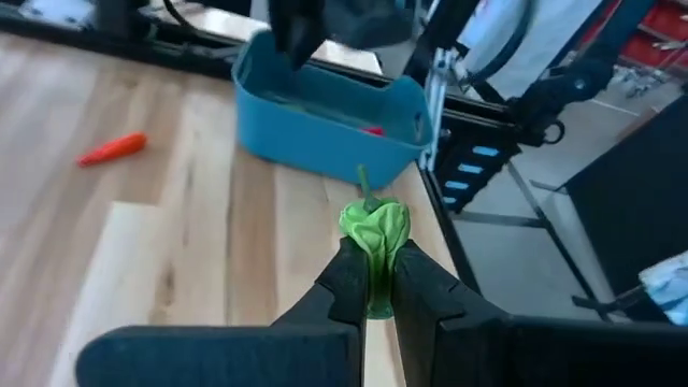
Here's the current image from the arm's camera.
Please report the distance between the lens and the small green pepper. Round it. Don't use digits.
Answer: Ten centimetres.
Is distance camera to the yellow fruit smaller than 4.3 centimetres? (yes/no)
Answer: No yellow fruit visible.
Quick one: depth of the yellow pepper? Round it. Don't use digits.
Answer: No yellow pepper in view.
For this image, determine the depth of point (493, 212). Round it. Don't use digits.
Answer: One hundred ninety-two centimetres.
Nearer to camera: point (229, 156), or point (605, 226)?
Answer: Point (229, 156).
